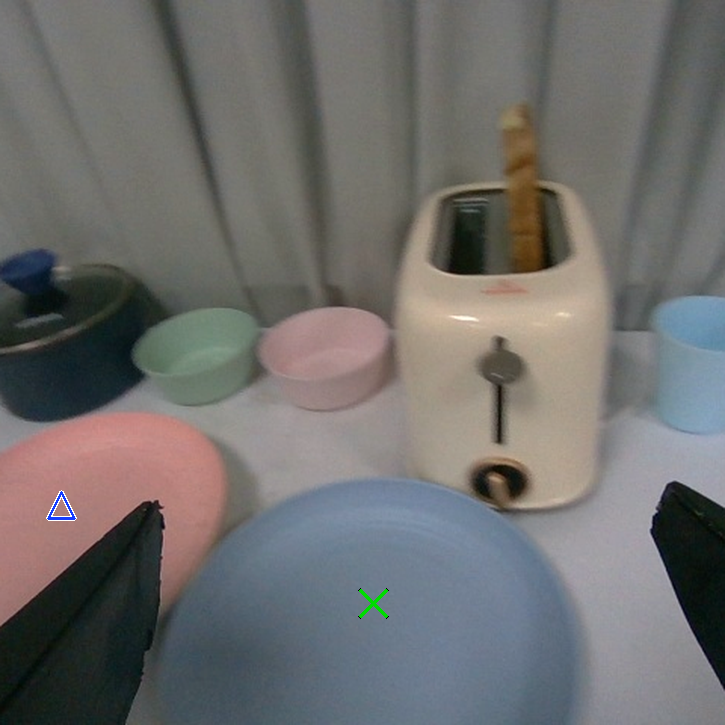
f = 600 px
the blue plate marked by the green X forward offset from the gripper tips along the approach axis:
17 cm
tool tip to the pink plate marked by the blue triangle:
44 cm
